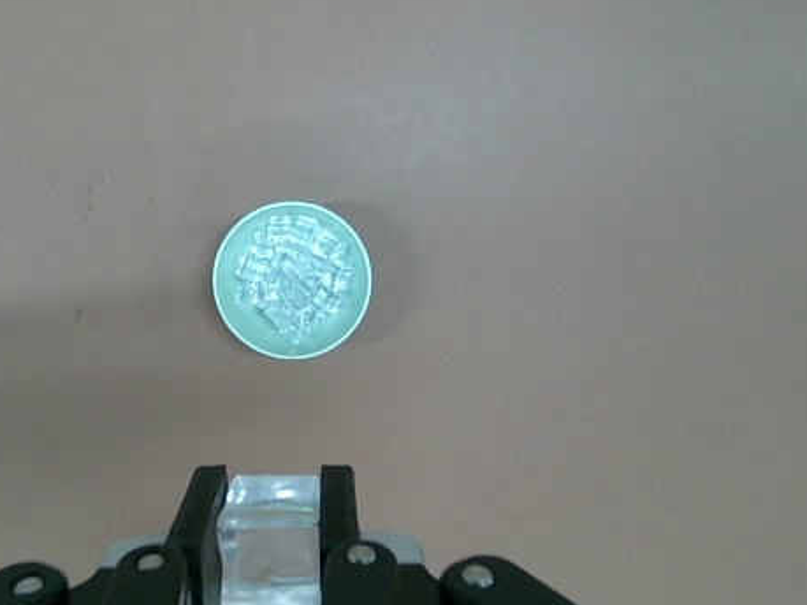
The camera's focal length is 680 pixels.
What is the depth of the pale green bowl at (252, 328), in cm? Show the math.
Real span ≈ 13.5 cm
Edges: (213, 280), (371, 280)
Span in the image = 371 - 213 = 158 px
Distance from the camera = focal length · real span / span in the image = 680 · 13.5 / 158 = 58.1 cm
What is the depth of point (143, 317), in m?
0.629
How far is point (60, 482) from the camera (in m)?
0.644
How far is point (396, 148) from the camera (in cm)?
61.1
